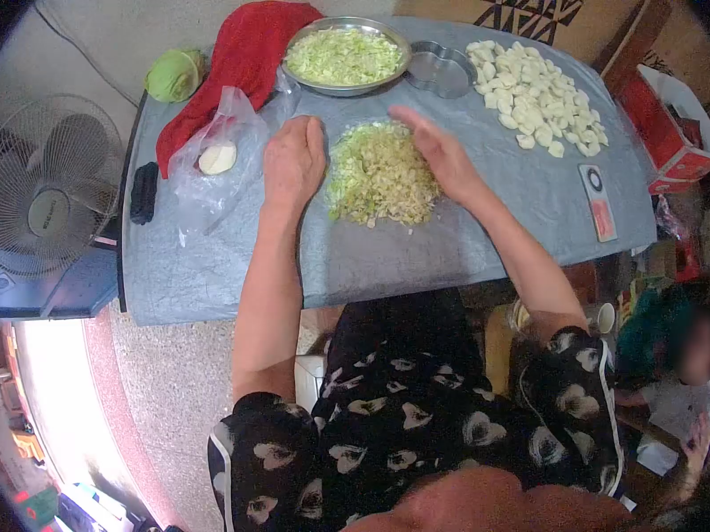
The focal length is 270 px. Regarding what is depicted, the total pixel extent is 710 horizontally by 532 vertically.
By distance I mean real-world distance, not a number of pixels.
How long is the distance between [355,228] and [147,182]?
37.4cm

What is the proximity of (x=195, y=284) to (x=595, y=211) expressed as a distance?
712 millimetres

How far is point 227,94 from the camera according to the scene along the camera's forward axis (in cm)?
23.5

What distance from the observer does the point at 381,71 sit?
350 mm

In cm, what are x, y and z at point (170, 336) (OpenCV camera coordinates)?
(-88.9, 33.7, 106.1)

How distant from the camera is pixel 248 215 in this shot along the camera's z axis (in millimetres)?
363

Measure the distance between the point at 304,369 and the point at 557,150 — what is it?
754mm

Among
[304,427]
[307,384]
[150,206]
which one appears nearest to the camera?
[304,427]

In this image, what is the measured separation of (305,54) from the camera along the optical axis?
0.318 metres

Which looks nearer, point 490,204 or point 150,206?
point 490,204

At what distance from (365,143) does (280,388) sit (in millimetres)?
332

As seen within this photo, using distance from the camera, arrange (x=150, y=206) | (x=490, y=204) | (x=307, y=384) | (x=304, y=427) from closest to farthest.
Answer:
(x=304, y=427)
(x=490, y=204)
(x=150, y=206)
(x=307, y=384)

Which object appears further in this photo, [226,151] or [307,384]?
[307,384]

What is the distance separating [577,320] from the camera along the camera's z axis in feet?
0.923

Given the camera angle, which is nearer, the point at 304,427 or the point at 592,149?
the point at 304,427

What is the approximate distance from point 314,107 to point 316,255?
240 mm

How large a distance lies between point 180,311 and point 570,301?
572 millimetres

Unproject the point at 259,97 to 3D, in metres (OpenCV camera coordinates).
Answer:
(-0.153, -0.269, 0.356)

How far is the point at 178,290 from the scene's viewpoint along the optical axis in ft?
1.162

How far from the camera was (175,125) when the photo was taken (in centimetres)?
32.5

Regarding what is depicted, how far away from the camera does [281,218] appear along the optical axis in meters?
0.306

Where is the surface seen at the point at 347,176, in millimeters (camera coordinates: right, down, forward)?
(-10, -119, 350)

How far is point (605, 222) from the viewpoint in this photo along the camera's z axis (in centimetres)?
36.3
